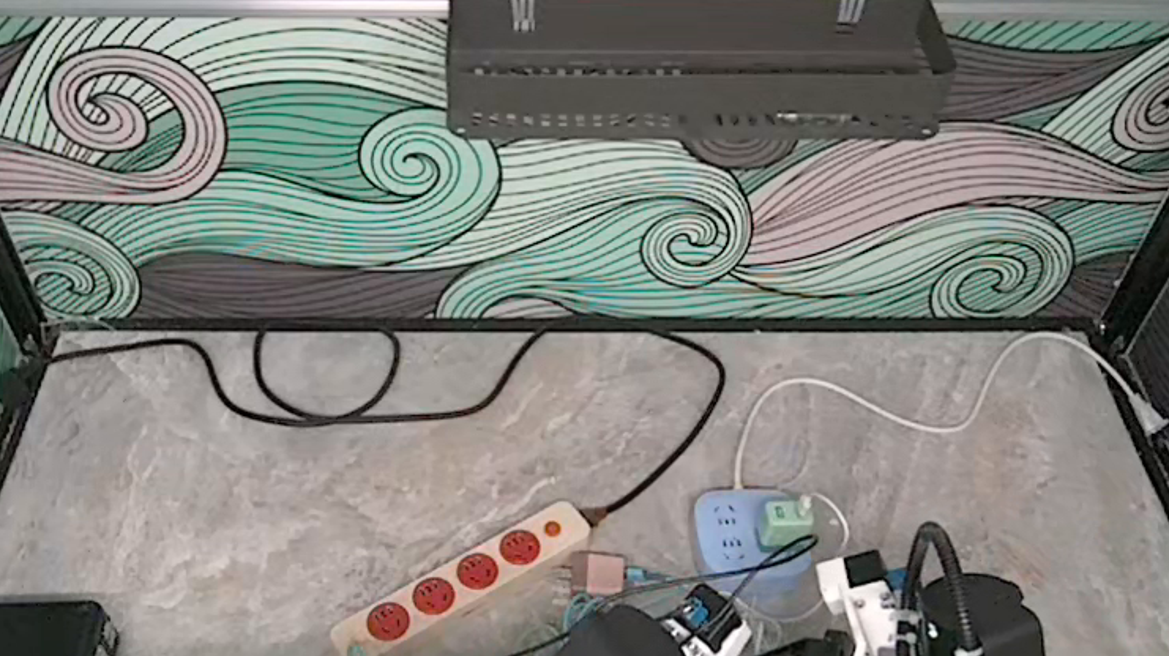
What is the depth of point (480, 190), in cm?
115.8
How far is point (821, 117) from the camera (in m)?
0.917
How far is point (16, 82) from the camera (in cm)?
105.8
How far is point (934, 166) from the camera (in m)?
1.131
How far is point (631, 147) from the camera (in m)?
1.114
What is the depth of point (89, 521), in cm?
107.8
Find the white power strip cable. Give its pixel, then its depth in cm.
(1150, 418), 119.0 cm
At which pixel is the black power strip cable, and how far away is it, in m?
(305, 369), 1.208 m
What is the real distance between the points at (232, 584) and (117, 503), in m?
0.154
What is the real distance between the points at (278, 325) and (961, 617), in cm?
80.0
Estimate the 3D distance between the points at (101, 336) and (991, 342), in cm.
95.9
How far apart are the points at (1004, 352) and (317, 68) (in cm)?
75.9
